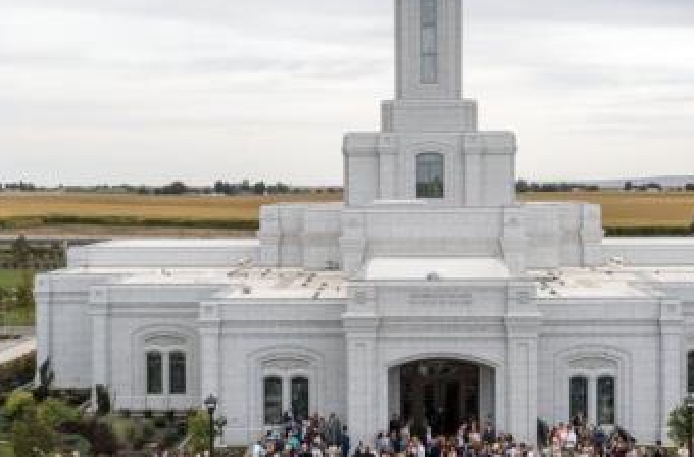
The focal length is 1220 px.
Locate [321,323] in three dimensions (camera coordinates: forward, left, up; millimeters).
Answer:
(42509, 876, -3301)

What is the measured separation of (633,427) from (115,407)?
20.1 metres

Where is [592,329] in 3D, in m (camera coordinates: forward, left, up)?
(41.92, -8.56, -3.52)

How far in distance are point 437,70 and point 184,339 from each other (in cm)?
1739

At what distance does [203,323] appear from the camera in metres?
42.6

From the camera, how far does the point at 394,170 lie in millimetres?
55925

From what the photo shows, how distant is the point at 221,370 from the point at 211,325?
163 cm

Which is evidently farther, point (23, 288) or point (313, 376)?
point (23, 288)

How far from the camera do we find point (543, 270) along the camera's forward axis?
2147 inches

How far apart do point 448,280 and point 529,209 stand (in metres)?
16.7

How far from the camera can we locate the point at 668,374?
41511mm

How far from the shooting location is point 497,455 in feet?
111

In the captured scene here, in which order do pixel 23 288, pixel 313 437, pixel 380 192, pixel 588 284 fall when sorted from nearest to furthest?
pixel 313 437, pixel 588 284, pixel 380 192, pixel 23 288

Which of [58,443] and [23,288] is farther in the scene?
[23,288]

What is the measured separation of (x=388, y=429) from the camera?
4029 cm

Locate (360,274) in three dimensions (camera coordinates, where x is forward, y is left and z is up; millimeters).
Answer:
(42681, -473, -1608)

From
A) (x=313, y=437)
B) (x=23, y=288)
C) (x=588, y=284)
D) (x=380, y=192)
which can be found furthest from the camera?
(x=23, y=288)

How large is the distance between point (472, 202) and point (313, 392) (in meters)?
16.5

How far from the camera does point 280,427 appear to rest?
41.5m

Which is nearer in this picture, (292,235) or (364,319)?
(364,319)

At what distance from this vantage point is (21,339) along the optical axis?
6916cm

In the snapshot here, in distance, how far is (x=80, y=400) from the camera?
49.9 meters

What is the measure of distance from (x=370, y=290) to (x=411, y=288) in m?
1.38
